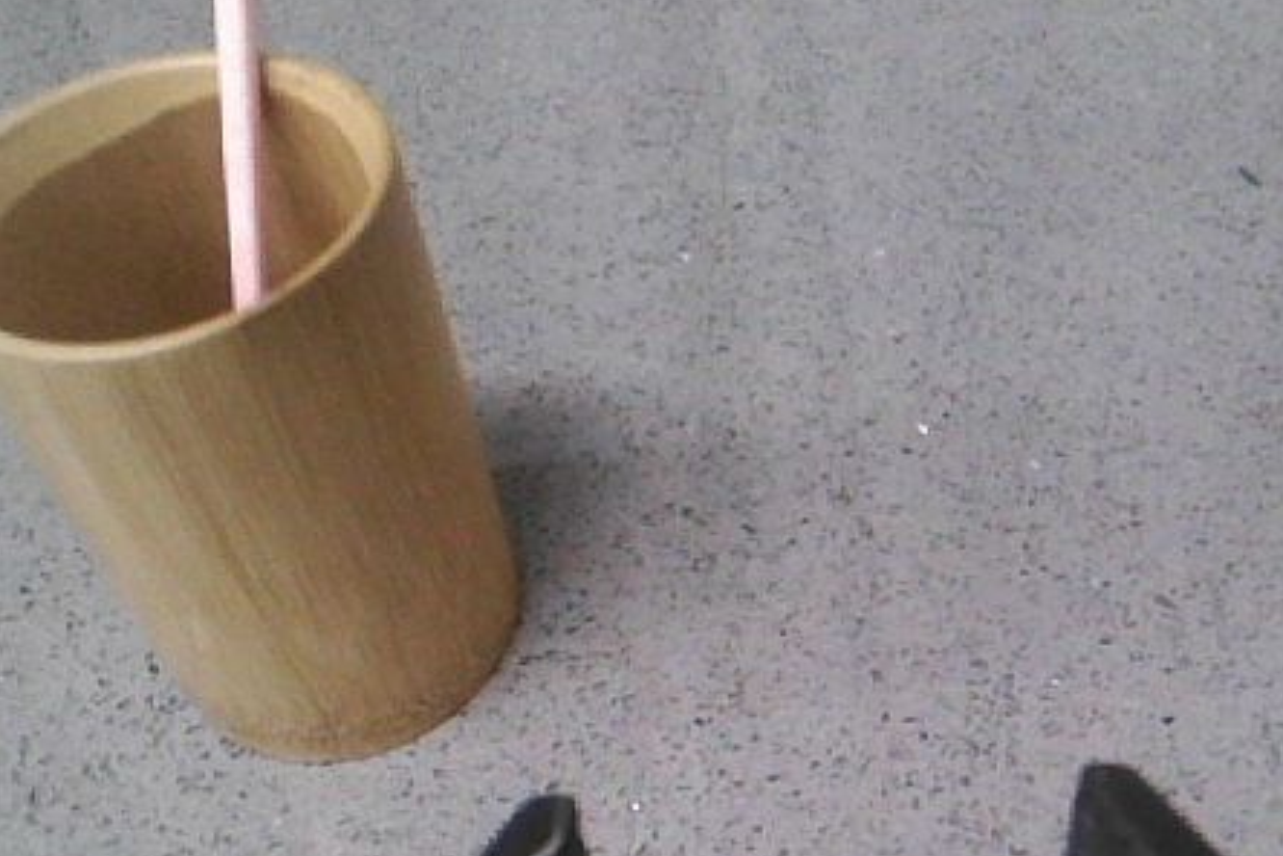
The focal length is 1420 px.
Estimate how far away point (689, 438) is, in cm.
38.4
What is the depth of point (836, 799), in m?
0.31
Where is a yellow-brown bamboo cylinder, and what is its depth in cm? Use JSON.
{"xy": [244, 414], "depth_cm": 23.6}
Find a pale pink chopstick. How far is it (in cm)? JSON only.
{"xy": [238, 73], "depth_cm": 26.7}
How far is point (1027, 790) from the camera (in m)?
0.32
